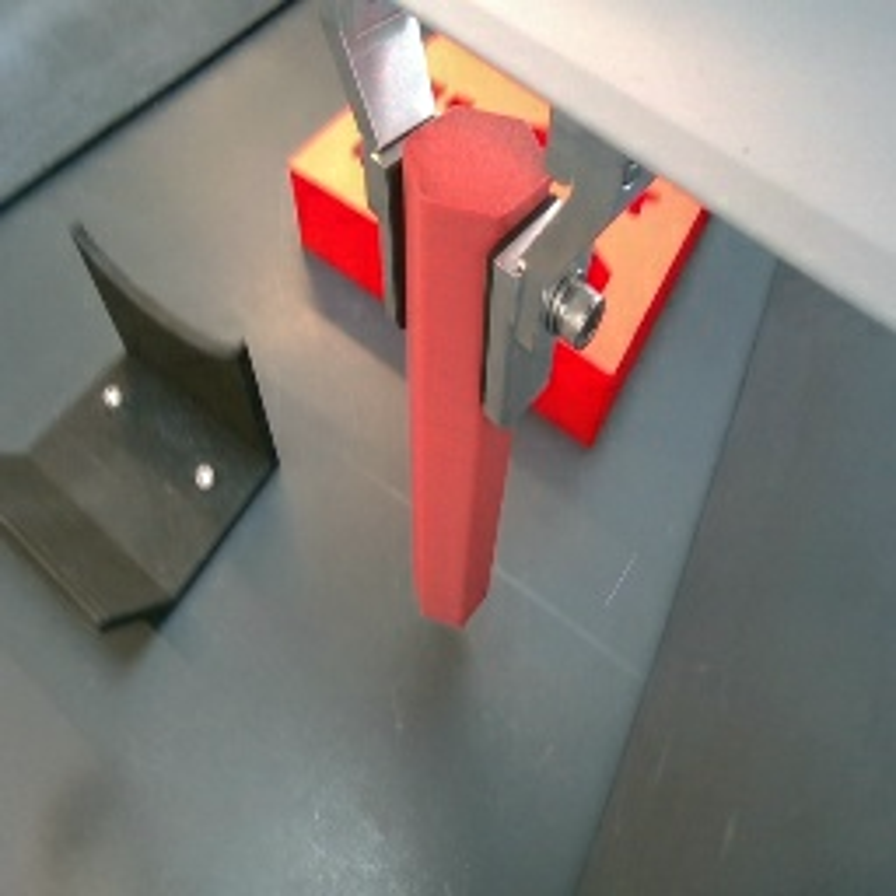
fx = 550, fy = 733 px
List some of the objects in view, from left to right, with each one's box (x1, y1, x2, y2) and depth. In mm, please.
black plastic bracket: [0, 224, 276, 630]; 287 mm
red plastic block: [290, 38, 707, 444]; 313 mm
red plastic block: [402, 108, 550, 626]; 126 mm

